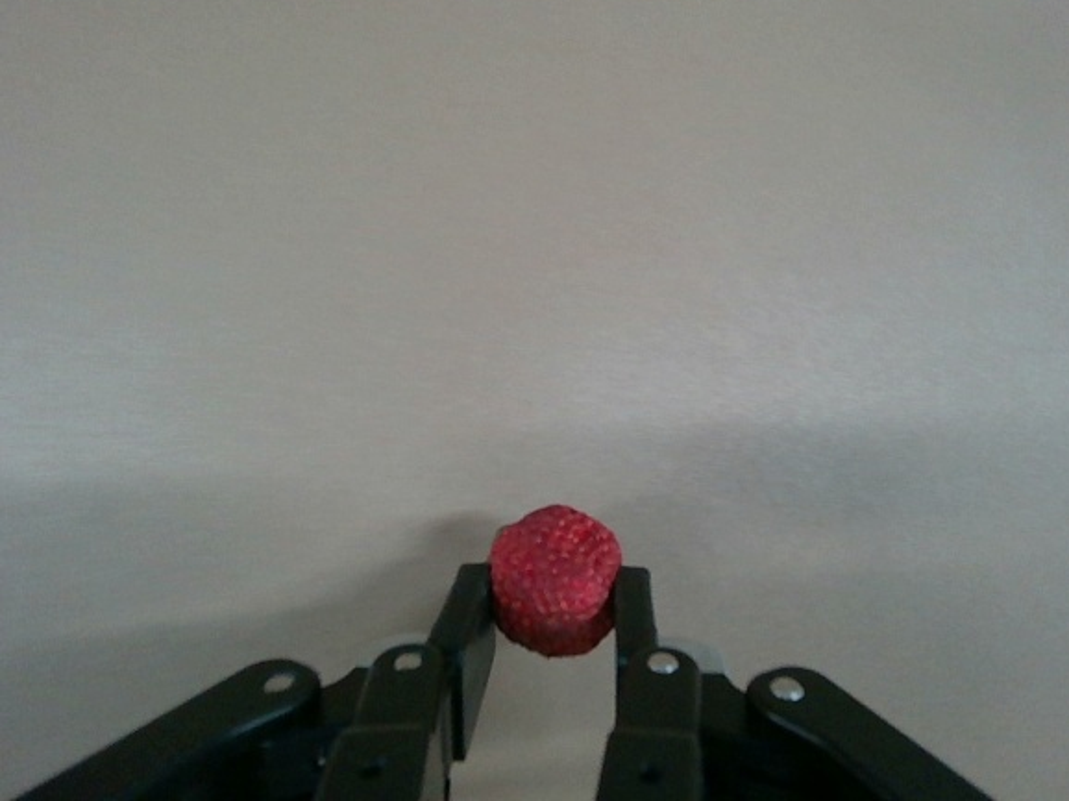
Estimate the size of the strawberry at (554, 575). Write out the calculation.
Physical size: about 3.1 cm
Edge pixels: (554, 505), (554, 655)
Apparent size = 655 - 505 = 150 px
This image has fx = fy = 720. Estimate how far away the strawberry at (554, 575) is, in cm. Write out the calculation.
Depth = focal length * physical size / apparent size = 720 * 3.1 / 150 = 14.9 cm
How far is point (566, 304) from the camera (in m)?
0.210
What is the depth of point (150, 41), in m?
0.192
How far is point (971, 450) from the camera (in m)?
0.236
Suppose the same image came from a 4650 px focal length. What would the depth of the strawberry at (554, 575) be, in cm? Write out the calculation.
Depth = focal length * physical size / apparent size = 4650 * 3.1 / 150 = 96.1 cm
